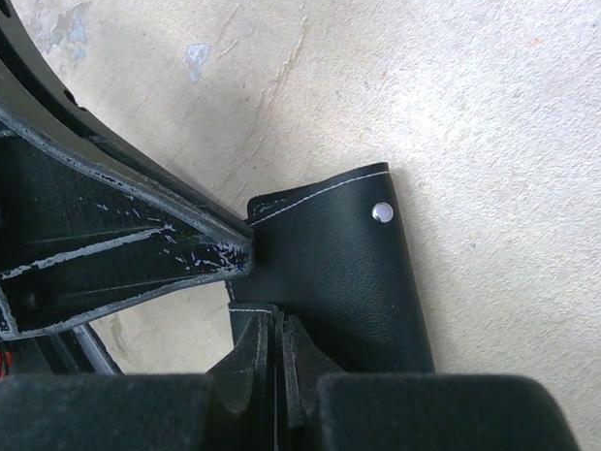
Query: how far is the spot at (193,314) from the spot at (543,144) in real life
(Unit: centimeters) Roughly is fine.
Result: 17cm.
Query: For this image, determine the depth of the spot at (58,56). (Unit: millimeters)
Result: 267mm.
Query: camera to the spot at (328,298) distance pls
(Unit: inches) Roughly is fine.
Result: 6in.
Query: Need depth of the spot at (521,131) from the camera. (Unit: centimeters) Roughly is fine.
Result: 13cm.
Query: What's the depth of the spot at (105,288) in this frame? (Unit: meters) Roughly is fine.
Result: 0.14m.
